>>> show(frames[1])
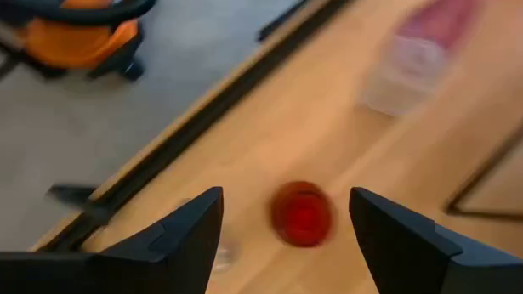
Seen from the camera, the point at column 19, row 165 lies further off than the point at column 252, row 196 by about 866mm.
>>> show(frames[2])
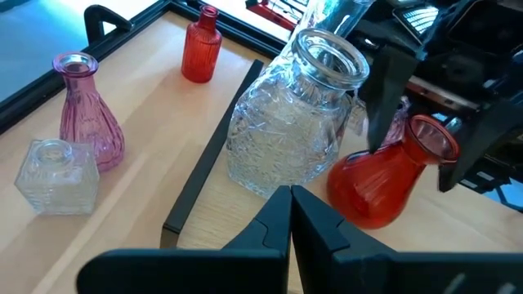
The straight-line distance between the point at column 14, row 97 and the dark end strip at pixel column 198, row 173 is 321mm.
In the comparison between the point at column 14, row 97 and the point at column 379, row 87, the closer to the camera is the point at column 379, row 87.
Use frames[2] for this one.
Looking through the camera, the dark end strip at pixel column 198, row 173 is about 183mm away.
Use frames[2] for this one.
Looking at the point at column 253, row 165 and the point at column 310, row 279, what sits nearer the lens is the point at column 310, row 279.
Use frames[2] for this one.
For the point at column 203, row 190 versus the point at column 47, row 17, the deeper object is the point at column 47, row 17.
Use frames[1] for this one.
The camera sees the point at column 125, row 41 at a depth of 1142mm.
